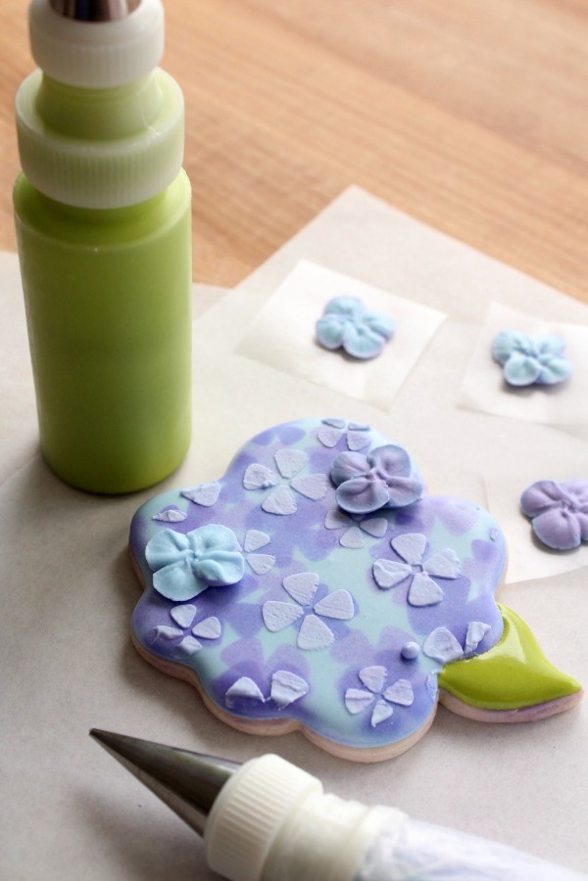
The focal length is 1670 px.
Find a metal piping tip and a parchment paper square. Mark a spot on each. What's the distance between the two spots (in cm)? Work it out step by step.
Metal piping tip: at (172, 773), depth ≈ 30.3 cm
Parchment paper square: at (328, 366), depth ≈ 39.9 cm
Difference in the image plane ≈ 8.4 cm
Depth difference = 39.9 - 30.3 = 9.6 cm
Distance = √(difference in the image plane² + depth difference²) = √(8.4² + 9.6²) = 12.8 cm
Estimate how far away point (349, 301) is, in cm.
41.0
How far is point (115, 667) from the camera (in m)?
0.337
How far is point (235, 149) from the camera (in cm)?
44.4
